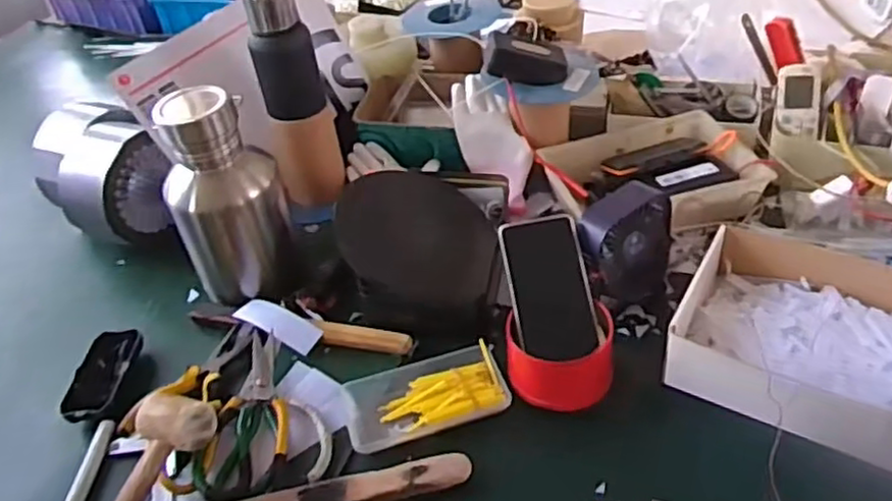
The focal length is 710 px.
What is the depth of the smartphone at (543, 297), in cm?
69.3
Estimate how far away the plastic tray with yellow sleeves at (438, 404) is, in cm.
68.3
